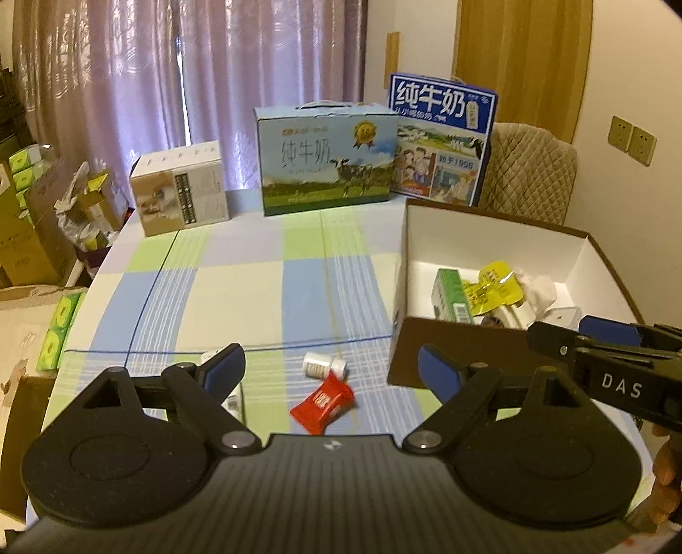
estimated depth of the small white bottle at column 324, row 367 (cm): 34.7
closest between the spot at pixel column 234, row 113 and the red wrapped snack at column 322, row 401: red wrapped snack at column 322, row 401
depth reading for the spot at pixel column 579, row 390 (cm): 6.7
the small beige box at column 181, row 188–the small white bottle at column 324, row 367 distance (cm): 42.2
more distant of the small beige box at column 181, row 188 / the spot at pixel column 506, row 223: small beige box at column 181, row 188
the spot at pixel column 231, row 238 z-depth (cm): 57.0
